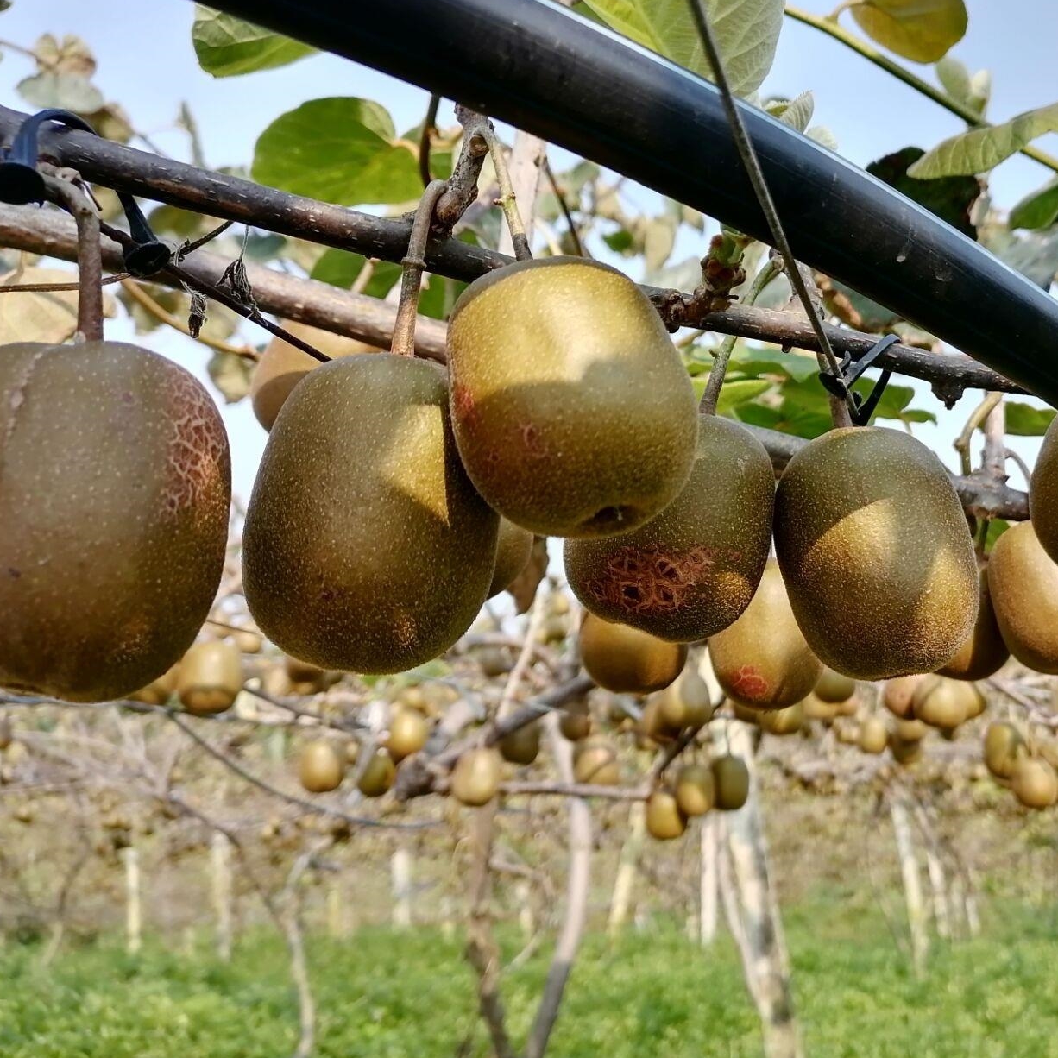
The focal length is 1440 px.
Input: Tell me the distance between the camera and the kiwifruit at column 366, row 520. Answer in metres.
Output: 0.306 m
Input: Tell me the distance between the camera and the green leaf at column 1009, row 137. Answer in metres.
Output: 0.474 m
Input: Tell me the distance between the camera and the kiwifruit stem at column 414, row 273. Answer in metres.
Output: 0.317 m
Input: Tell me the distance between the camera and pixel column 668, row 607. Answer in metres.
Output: 0.358 m
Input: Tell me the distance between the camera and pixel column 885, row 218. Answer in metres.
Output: 0.317 m
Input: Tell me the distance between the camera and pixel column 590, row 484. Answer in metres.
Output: 0.301 m
